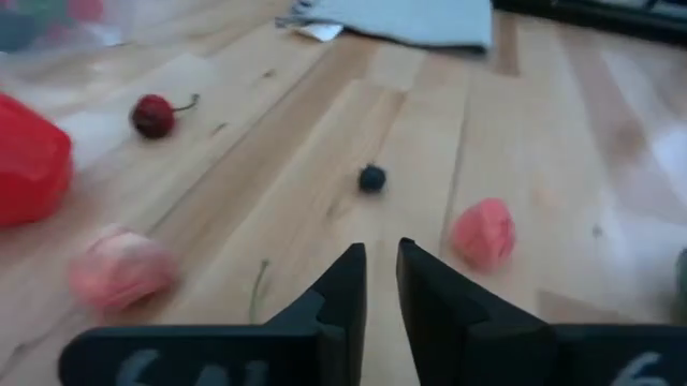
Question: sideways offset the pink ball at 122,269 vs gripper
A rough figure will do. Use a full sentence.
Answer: The left-right offset of the pink ball at 122,269 with respect to the end effector is 84 mm left.

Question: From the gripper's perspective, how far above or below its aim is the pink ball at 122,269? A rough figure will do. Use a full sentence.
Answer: In the gripper's frame, the pink ball at 122,269's up/down displacement from the approach line is 6 mm down.

